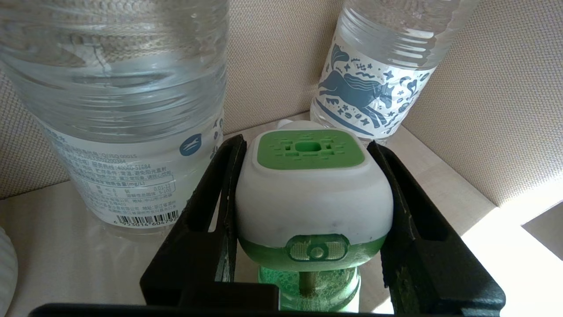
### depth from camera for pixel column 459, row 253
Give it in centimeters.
7

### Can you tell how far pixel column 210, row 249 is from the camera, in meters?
0.07

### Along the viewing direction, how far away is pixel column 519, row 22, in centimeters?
17

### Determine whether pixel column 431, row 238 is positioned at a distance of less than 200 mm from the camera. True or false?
true

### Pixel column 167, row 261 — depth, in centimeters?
7

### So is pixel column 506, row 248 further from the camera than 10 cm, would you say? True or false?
true

